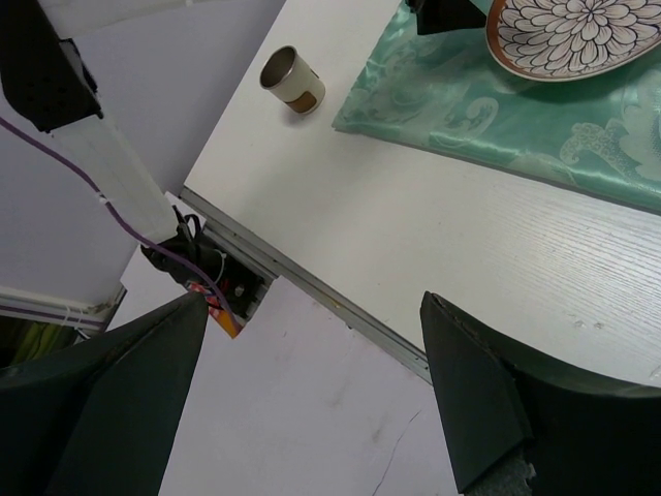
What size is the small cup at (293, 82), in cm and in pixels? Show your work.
Actual size ≈ 10.9 cm
Edge pixels: (268, 57), (317, 106)
Size in the image = √((317 − 268)² + (106 − 57)²) = 69 px
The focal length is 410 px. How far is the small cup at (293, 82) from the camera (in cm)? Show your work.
Depth = focal length × actual size ÷ size in the image = 410 × 10.9 ÷ 69 = 64.8 cm
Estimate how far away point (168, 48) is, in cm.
77.8
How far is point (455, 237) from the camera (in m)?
0.455
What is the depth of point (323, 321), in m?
0.525
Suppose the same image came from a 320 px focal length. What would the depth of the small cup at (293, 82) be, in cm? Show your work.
Depth = focal length × actual size ÷ size in the image = 320 × 10.9 ÷ 69 = 50.6 cm
